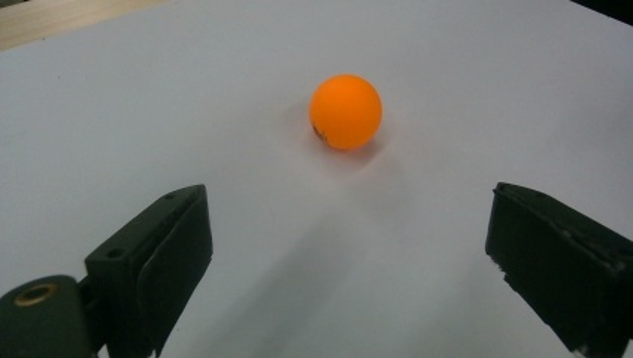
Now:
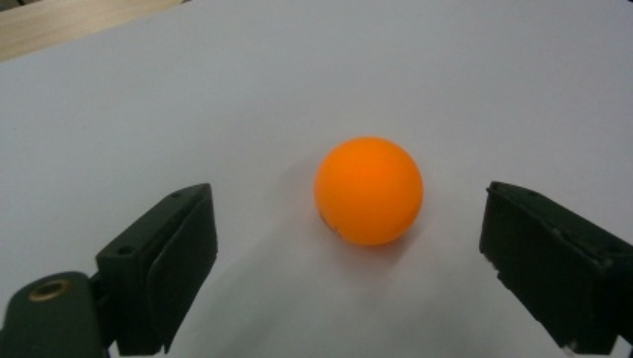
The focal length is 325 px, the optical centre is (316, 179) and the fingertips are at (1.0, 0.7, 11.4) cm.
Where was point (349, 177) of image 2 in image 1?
[332, 98]
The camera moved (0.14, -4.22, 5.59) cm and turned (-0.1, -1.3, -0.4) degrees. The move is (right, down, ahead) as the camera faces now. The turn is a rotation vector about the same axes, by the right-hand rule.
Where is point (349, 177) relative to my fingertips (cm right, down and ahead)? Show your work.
Same point in image 1: (332, 98)
Lens distortion: small
With the camera's turn undone = (332, 98) rotated by (0.1, 1.3, 0.4) degrees = (340, 97)
Parallax in y = 97 - 177 = -80 px
Pixels from centre = 97 - 179 = -82 px
Depth = (focal length · move down - pixels from centre · move ahead) / parallax = (325 · (-4.22) - (-82) · 5.59) / (-80) = (-1371.5 - (-458.38)) / (-80) = -913.12 / (-80) = 11.4 cm
Right of the camera = (x - centre x) · depth / focal length = (349 - 316) · 11.4 / 325 = 1.2 cm
Down from the camera = (y - centre y) · depth / focal length = (177 - 179) · 11.4 / 325 = -0.1 cm
From the fingertips = (right, down, depth) - fingertips = (1.2, -0.1, 11.4) - (1.0, 0.7, 11.4) = (0.2, -0.8, 0.0) cm
Would the fingertips close on that exact spot? yes
